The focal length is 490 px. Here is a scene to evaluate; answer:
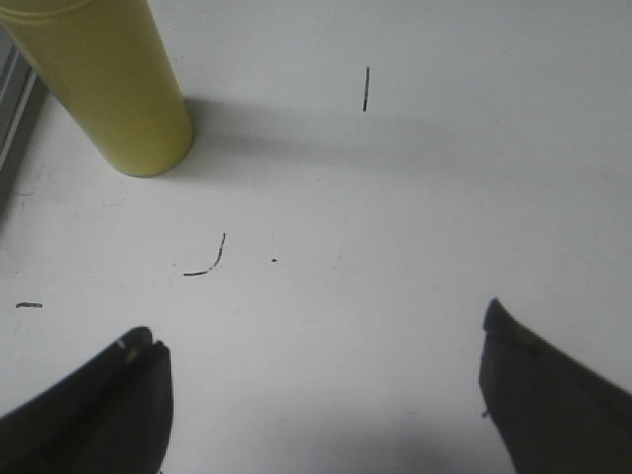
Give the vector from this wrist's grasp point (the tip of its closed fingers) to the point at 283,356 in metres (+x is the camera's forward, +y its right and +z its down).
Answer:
(0.172, -0.020, 0.046)

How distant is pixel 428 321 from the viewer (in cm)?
29.9

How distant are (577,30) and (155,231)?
0.355m

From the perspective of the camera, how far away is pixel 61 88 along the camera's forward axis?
9.35 inches

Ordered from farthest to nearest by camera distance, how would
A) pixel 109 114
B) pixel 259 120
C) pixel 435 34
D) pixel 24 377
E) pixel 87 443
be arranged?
pixel 435 34 → pixel 259 120 → pixel 24 377 → pixel 109 114 → pixel 87 443

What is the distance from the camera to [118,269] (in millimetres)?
304

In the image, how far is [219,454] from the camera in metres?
0.269

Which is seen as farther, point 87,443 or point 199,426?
point 199,426

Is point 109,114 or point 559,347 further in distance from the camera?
point 559,347

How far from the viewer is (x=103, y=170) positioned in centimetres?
32.7

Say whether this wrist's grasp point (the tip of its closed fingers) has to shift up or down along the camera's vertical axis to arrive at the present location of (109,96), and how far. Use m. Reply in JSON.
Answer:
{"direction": "up", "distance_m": 0.096}

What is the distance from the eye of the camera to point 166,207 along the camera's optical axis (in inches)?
12.59

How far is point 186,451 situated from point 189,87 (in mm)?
240

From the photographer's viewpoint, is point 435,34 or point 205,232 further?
point 435,34

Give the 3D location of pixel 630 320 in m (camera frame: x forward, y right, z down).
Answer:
(0.303, 0.196, 0.059)

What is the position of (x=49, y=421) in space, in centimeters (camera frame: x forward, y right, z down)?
(7.5, -4.0, 3.0)

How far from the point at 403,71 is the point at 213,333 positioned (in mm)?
232

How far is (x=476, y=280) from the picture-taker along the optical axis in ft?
1.015

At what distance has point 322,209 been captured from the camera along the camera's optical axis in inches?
12.74

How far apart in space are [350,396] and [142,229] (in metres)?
0.165

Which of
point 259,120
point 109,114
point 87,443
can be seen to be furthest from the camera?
point 259,120

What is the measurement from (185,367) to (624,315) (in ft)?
0.885

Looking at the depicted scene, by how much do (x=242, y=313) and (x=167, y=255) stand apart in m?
0.061

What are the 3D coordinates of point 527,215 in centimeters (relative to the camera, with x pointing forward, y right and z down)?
(32.7, 14.3, -0.7)

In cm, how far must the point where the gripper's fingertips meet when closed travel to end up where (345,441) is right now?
18.1

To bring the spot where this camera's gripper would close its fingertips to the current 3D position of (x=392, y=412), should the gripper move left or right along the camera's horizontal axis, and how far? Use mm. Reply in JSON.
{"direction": "right", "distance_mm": 42}

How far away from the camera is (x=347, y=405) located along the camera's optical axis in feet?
0.919
